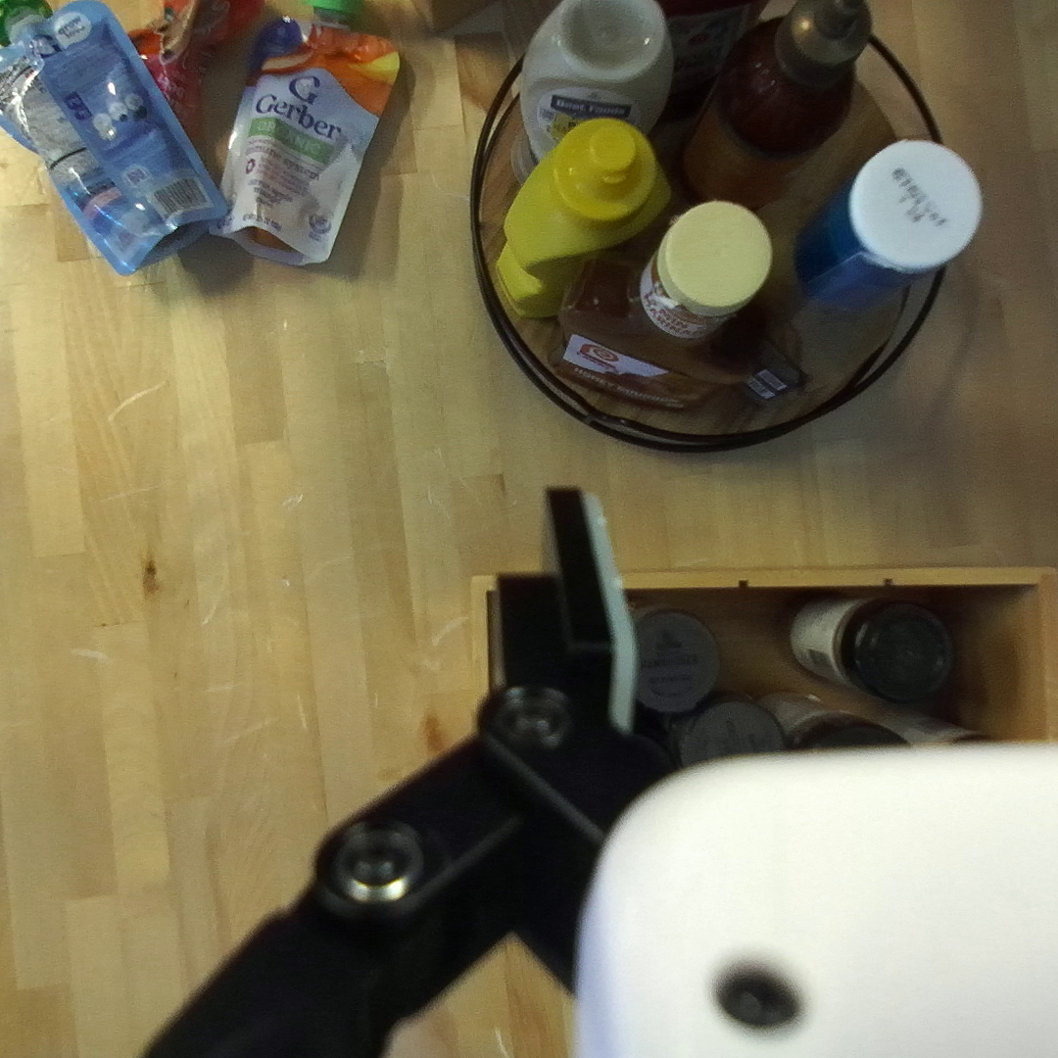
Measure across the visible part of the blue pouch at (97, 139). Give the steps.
Real size ≈ 7.1 cm
Edge pixels: (51, 177), (159, 90)
Apparent size = sqrt((159 - 51)^2 + (177 - 90)^2) = 139 px
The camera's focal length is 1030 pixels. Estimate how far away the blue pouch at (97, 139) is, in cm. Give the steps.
Distance = focal length * real size / apparent size = 1030 * 7.1 / 139 = 52.6 cm
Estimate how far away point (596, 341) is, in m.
0.437
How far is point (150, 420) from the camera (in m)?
0.550
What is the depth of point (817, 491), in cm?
55.4
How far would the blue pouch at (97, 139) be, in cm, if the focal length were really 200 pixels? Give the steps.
Distance = focal length * real size / apparent size = 200 * 7.1 / 139 = 10.2 cm
